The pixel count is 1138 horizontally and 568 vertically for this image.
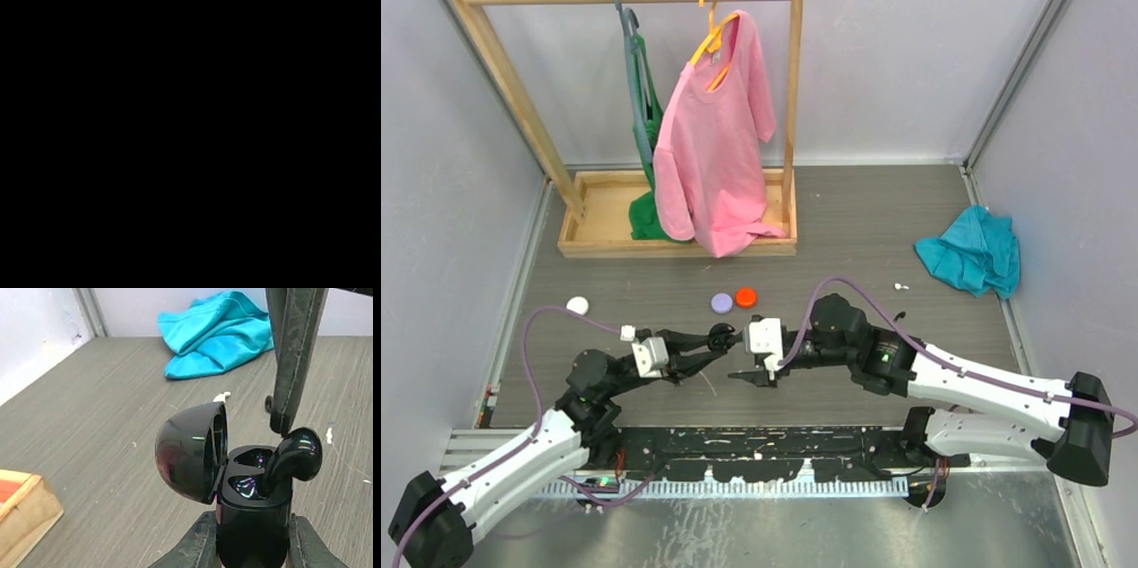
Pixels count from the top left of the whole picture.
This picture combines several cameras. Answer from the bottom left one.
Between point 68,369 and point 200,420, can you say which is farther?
point 68,369

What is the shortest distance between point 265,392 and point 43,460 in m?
0.31

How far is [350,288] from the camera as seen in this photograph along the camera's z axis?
169 millimetres

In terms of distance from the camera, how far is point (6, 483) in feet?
1.60

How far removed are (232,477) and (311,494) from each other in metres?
0.33

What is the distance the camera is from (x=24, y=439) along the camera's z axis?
2.198ft

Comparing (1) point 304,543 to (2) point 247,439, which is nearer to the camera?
(1) point 304,543

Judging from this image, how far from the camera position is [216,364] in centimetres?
70.5

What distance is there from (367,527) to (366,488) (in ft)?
0.17

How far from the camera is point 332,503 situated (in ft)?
1.35

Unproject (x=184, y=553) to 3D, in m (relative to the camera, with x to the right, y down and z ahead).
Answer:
(0.000, 0.030, 0.104)

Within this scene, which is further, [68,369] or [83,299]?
[83,299]

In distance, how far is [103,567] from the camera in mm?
419

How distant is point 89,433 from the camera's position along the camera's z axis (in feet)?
2.10

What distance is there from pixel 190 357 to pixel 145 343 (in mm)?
174

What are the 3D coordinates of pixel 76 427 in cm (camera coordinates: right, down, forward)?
(-15.3, 0.1, 66.0)

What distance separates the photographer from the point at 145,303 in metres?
0.93
